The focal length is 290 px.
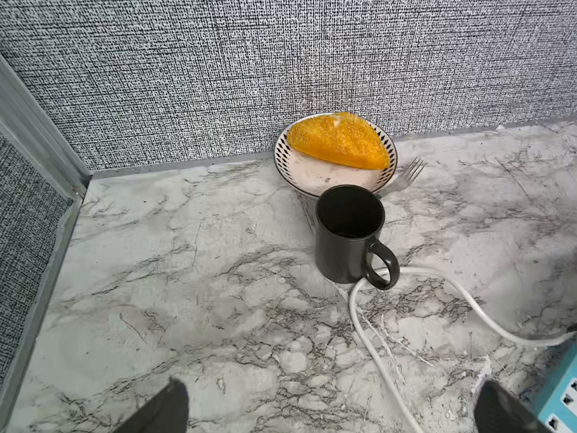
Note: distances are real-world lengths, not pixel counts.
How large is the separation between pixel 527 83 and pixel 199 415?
0.74 meters

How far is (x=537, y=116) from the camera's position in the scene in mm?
578

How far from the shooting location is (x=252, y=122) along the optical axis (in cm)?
54.2

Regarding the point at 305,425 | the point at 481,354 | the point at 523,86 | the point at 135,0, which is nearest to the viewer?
the point at 305,425

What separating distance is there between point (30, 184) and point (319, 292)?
17.78 inches

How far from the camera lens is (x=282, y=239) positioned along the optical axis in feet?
1.41

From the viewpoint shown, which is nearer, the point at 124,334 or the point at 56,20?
the point at 124,334

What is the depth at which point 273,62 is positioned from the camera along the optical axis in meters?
0.48

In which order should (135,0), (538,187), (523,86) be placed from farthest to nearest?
(523,86), (538,187), (135,0)

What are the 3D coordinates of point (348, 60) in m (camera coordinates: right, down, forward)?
(0.101, -0.239, 0.482)

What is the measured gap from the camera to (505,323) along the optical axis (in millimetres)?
331

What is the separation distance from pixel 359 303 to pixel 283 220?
0.16 meters

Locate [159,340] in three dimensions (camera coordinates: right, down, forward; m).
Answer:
(-0.146, 0.136, 0.357)

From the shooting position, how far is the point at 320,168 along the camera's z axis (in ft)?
1.64

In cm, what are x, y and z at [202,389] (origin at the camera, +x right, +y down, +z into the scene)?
(-8.9, 17.3, 32.0)

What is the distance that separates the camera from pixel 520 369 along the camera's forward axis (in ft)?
0.98

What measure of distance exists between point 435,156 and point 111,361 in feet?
1.84

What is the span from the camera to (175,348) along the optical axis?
349 millimetres

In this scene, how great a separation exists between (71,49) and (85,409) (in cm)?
42.6

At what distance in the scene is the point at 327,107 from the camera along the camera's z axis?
53.4cm

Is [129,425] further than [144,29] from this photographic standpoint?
No

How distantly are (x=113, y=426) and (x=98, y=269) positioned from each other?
0.19m

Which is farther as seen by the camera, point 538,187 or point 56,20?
point 538,187
